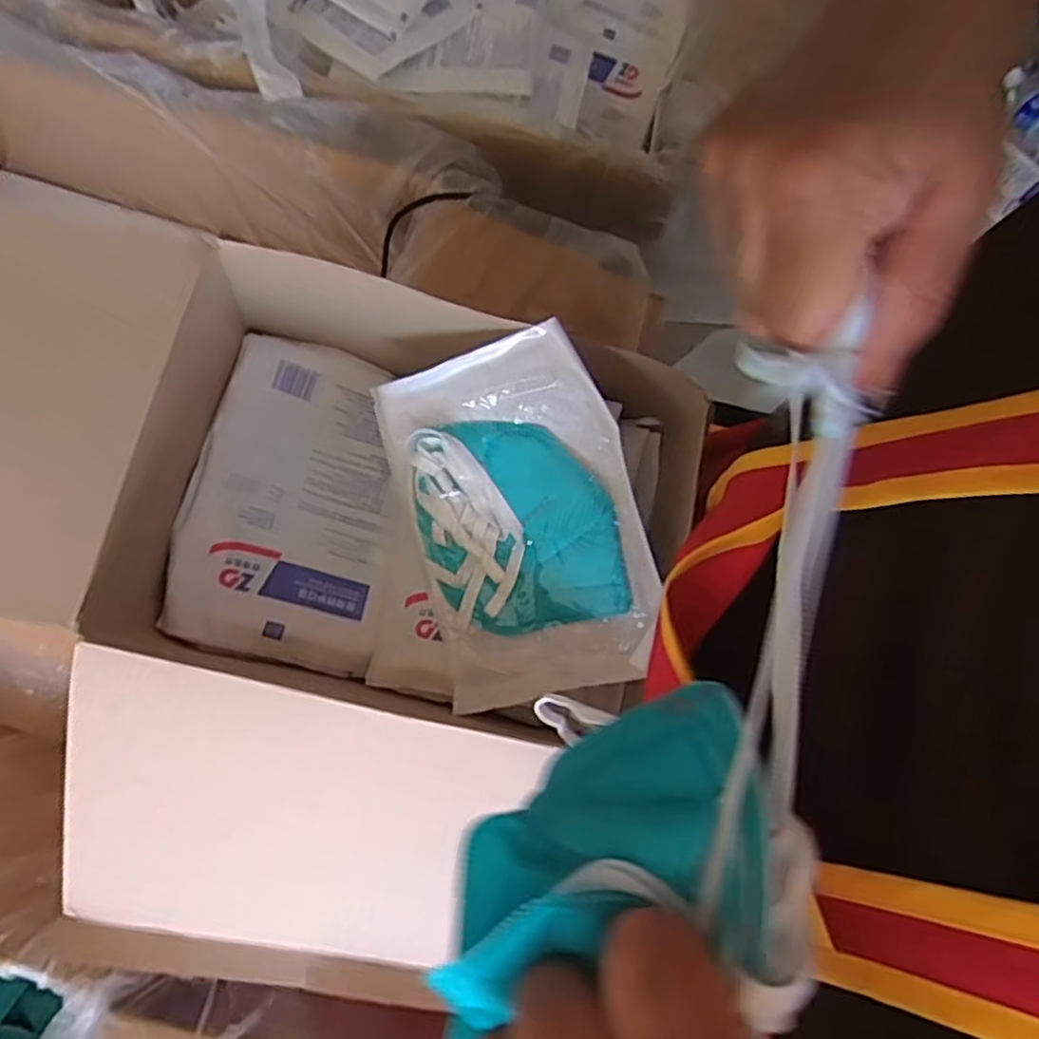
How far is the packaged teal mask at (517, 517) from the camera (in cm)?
38.1
